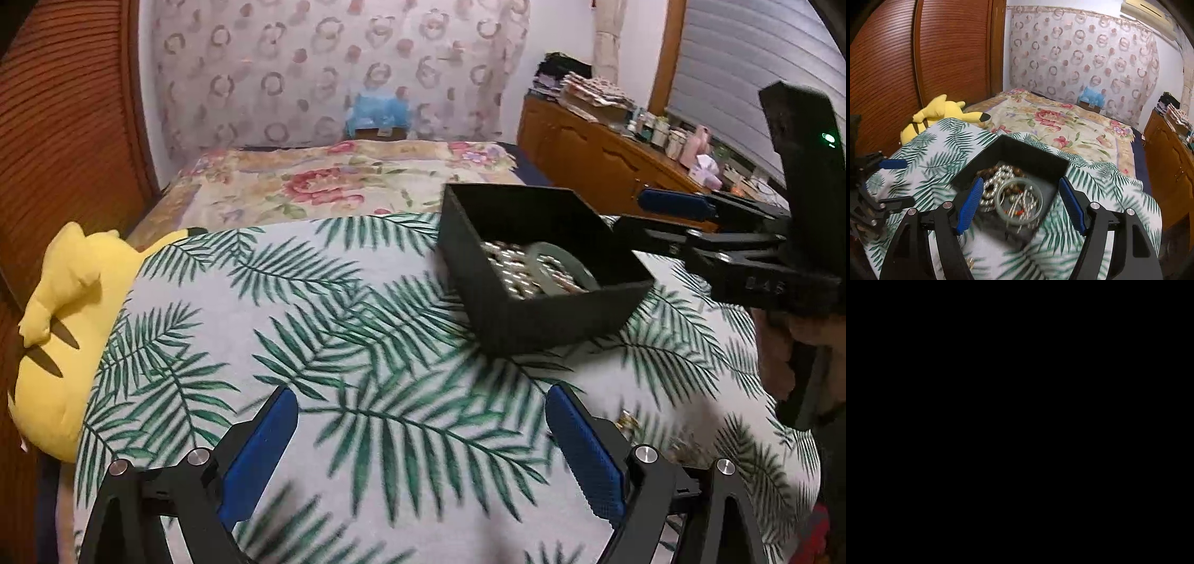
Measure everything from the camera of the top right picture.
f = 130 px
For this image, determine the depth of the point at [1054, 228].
16.4 centimetres.
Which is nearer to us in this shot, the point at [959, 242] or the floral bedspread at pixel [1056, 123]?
The point at [959, 242].
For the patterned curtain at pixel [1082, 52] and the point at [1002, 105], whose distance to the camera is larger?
The patterned curtain at pixel [1082, 52].
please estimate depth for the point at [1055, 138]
80.9 centimetres.
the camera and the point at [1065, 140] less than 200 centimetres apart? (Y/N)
Y.
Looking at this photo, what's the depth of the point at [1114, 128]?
96.4 centimetres.
